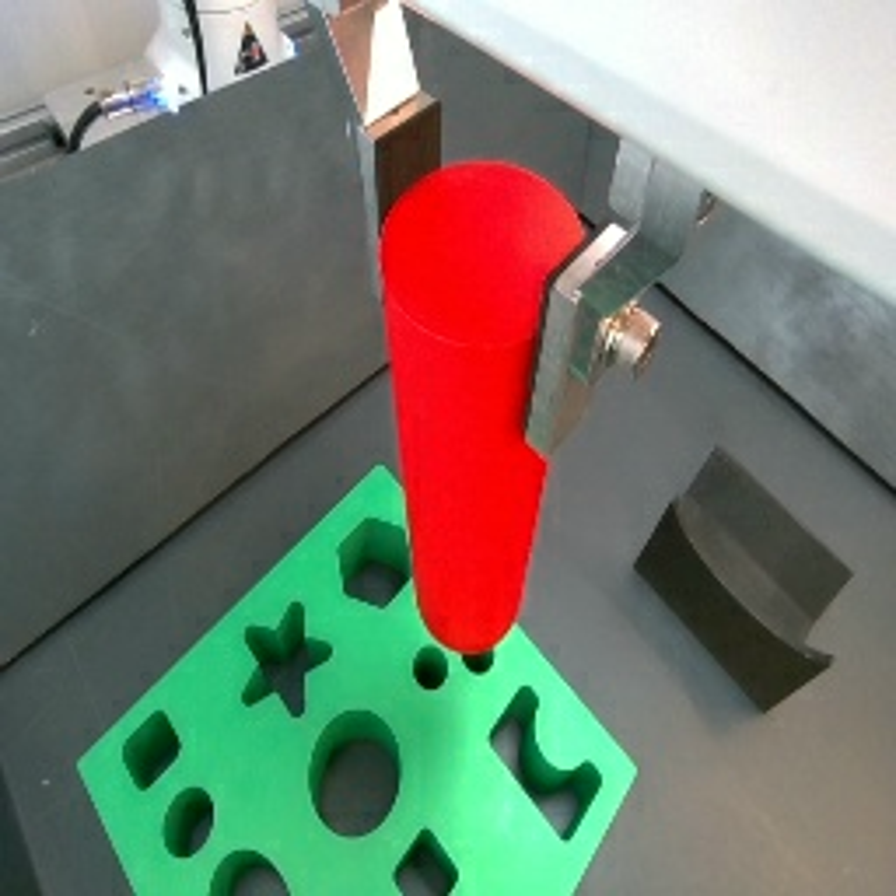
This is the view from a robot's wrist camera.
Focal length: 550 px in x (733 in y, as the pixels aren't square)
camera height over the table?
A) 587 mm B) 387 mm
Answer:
B
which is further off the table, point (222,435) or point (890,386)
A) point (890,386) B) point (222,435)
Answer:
A
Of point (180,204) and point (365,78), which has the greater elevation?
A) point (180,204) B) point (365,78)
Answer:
B
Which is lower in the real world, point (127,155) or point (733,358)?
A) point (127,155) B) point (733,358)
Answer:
B
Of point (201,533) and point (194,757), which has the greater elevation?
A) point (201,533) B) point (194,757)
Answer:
B
